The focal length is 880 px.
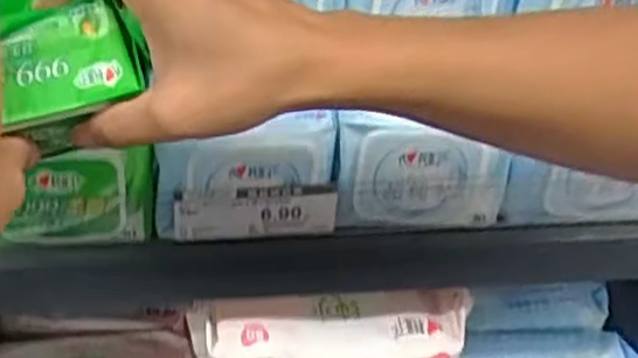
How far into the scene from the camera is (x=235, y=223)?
54.0 cm

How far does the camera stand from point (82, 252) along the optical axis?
534 mm

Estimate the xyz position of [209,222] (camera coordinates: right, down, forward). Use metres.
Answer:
(-0.067, 0.026, 0.534)

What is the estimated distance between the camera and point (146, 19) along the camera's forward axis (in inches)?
14.45

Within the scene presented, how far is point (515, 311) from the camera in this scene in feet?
2.522

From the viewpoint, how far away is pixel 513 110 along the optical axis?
1.324 feet

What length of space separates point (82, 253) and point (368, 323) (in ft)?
0.663

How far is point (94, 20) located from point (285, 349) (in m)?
0.283

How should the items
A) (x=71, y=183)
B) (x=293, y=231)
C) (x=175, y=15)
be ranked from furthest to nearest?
(x=293, y=231) > (x=71, y=183) > (x=175, y=15)

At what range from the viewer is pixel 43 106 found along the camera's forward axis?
0.375 meters

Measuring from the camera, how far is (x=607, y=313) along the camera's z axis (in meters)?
0.772

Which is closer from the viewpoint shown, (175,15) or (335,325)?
(175,15)

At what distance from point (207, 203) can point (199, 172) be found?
0.065 feet

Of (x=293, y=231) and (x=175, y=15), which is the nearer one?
(x=175, y=15)

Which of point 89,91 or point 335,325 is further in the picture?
point 335,325

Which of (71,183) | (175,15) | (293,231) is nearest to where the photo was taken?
(175,15)

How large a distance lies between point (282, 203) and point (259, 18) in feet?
0.600

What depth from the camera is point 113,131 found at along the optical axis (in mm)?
382

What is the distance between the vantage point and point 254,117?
0.389 meters

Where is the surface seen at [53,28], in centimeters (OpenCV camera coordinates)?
(-11.6, -6.6, 37.5)

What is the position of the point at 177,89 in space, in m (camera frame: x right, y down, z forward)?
(-0.061, -0.039, 0.374)

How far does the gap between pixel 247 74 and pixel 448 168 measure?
0.204m

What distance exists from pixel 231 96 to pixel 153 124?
3.6cm
